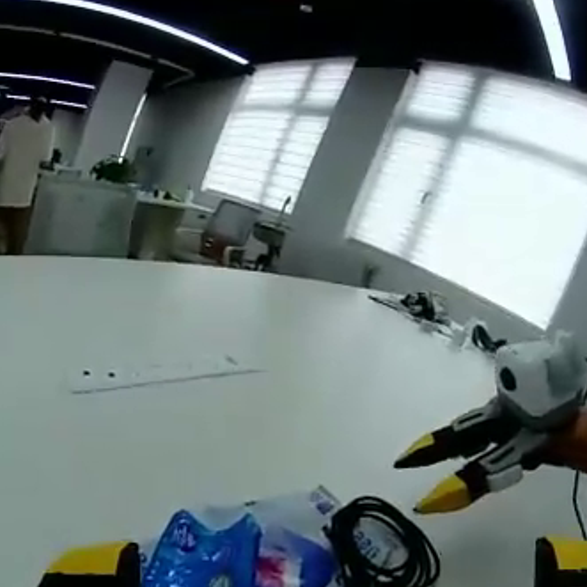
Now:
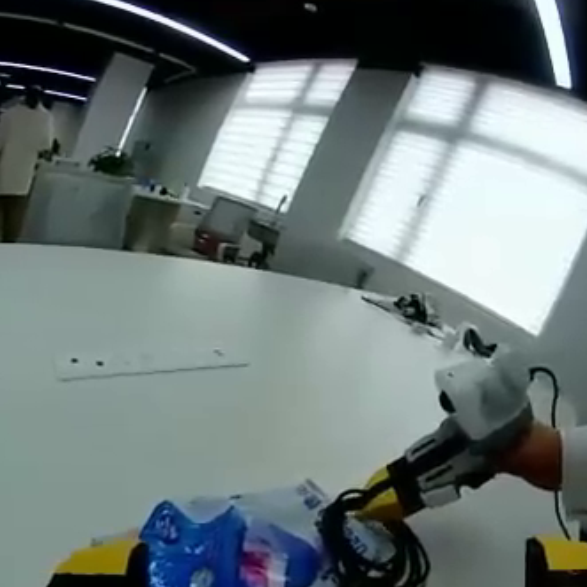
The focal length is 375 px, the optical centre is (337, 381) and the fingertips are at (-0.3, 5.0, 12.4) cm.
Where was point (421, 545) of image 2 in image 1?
[432, 547]
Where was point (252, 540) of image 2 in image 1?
[267, 545]
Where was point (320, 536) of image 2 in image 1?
[329, 541]
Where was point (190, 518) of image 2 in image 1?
[207, 526]
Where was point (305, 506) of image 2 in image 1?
[318, 511]
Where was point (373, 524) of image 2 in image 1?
[385, 527]
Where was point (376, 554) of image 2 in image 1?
[387, 556]
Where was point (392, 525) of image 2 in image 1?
[404, 528]
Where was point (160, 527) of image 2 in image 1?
[178, 536]
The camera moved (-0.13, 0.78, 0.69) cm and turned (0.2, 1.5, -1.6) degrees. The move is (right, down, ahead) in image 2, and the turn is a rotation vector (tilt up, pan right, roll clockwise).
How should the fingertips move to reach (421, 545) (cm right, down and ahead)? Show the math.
Match in image 1: (432, 547)
Lens distortion: too large to triangulate
Depth ≈ 33.5 cm
Right of the camera ≈ 8.2 cm
Down from the camera ≈ 16.1 cm
From the fingertips = (right, down, depth) - fingertips = (8.2, 16.1, 33.5) - (-0.3, 5.0, 12.4) = (8.5, 11.1, 21.1) cm
Between the fingers? no
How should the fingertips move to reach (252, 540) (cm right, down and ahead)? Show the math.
Match in image 1: (267, 545)
Lens distortion: too large to triangulate
Depth ≈ 24.6 cm
Right of the camera ≈ -6.1 cm
Down from the camera ≈ 11.4 cm
From the fingertips = (right, down, depth) - fingertips = (-6.1, 11.4, 24.6) - (-0.3, 5.0, 12.4) = (-5.8, 6.4, 12.2) cm
Between the fingers? no
